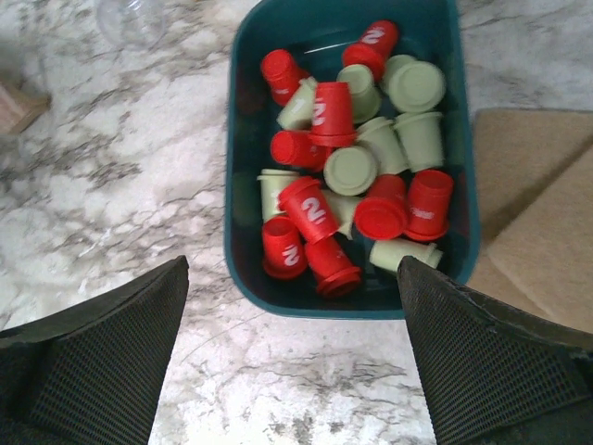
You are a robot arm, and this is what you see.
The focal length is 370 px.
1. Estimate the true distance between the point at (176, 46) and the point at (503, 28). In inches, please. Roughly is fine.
Best guess: 12 in.
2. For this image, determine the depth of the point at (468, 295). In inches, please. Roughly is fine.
Around 4 in.
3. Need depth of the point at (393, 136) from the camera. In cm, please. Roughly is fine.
I'd say 27 cm.
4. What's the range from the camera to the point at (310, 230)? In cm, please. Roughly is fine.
Close to 25 cm.
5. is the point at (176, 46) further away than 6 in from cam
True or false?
true
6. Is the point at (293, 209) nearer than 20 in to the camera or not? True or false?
true
